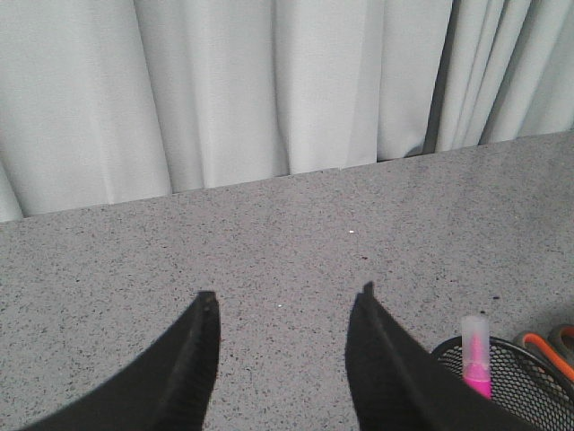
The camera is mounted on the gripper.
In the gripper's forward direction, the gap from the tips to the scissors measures 0.20 m.
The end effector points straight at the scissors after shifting 0.23 m right and 0.18 m down.
